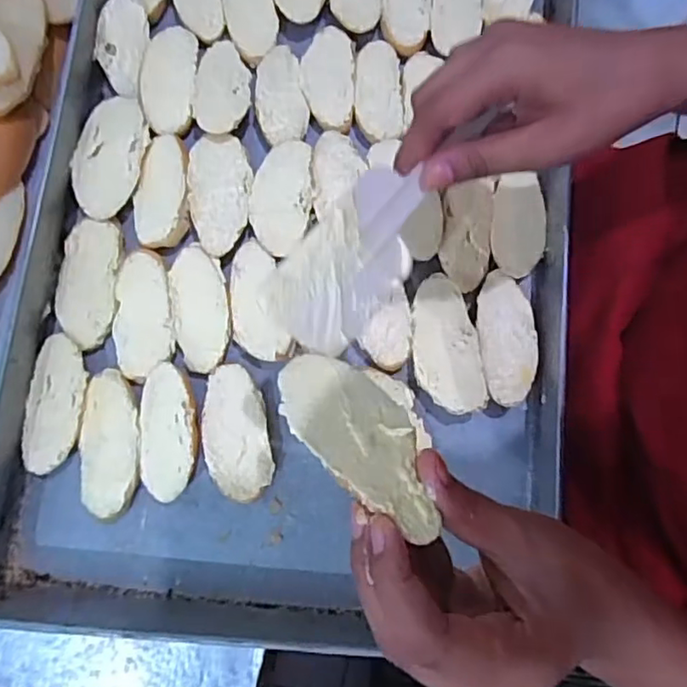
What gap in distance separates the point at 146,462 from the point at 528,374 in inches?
10.41

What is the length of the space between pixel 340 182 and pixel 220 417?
0.19 m

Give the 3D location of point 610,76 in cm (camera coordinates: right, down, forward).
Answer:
(12.1, -12.1, 25.4)

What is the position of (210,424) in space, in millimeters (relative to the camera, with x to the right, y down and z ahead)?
(-90, 53, 415)

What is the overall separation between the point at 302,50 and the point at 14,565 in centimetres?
42.3

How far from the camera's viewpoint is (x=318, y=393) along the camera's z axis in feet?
0.84

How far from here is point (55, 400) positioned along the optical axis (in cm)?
41.7

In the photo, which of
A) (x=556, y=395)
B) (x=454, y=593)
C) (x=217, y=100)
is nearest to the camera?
(x=454, y=593)

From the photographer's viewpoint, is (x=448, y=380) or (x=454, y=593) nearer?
(x=454, y=593)

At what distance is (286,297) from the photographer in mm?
264

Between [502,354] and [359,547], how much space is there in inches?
8.44

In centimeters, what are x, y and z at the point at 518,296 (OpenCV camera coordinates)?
(12.4, -3.5, 41.7)

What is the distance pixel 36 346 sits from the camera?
0.41 meters

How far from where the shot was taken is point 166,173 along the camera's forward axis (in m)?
0.43

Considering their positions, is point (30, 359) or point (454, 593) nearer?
point (454, 593)

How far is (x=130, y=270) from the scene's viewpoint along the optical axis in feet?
1.39

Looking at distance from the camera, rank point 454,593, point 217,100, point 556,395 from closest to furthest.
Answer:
point 454,593 < point 556,395 < point 217,100

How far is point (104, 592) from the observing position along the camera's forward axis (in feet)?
1.37

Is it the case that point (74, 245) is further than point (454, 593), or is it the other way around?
point (74, 245)

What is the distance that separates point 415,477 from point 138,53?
1.291 ft

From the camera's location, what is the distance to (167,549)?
42.6cm

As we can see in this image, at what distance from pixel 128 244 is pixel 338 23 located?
0.24 metres

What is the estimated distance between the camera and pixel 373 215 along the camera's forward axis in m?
0.28
